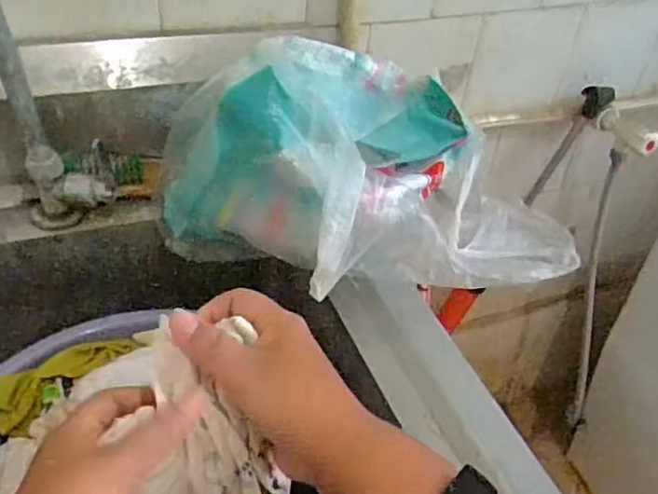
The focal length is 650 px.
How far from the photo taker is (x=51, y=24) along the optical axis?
59.0 cm

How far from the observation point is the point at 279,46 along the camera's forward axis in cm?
51.1

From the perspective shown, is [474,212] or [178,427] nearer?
[178,427]

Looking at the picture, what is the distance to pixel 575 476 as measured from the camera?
1243mm

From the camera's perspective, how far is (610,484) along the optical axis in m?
1.136

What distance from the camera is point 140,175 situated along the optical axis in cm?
63.5

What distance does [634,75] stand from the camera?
906 millimetres

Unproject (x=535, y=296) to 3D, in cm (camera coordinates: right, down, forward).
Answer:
(36.9, 8.9, 116.1)

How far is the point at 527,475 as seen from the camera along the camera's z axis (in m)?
0.426

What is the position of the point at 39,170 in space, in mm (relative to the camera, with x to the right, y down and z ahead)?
(-245, -65, 549)

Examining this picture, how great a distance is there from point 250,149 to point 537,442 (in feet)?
3.470

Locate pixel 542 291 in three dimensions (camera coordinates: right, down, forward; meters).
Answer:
(0.382, 0.079, 1.160)

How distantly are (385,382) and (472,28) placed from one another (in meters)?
0.469

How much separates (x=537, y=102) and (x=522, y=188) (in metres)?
0.121

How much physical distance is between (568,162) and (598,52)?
0.175 m

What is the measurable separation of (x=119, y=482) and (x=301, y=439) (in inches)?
3.68

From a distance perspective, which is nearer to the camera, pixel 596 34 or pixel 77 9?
pixel 77 9

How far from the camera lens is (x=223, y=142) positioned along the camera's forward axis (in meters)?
0.485

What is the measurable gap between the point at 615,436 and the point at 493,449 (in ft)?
2.533

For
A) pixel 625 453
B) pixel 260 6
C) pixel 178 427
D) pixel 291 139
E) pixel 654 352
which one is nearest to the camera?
pixel 178 427

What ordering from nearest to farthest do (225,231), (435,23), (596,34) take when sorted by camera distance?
(225,231), (435,23), (596,34)

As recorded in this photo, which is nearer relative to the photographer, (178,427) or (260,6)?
(178,427)

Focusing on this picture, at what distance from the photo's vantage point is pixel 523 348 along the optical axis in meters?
1.238
